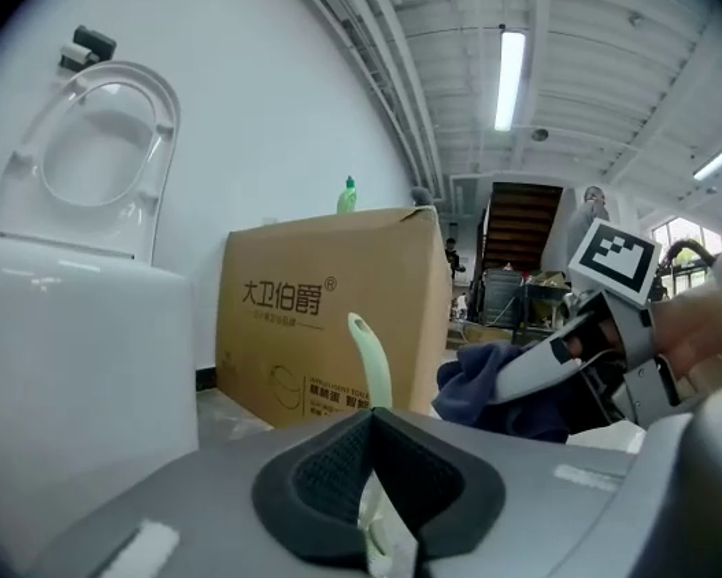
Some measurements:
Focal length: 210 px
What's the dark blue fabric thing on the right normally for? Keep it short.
Wiping surfaces
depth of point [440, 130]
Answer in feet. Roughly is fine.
7ft
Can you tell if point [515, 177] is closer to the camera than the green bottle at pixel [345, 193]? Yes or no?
No
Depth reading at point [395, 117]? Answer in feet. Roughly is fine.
6ft
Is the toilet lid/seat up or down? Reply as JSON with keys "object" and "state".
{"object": "toilet seat", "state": "up"}
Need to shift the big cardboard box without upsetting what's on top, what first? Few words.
Take the green bottle off first
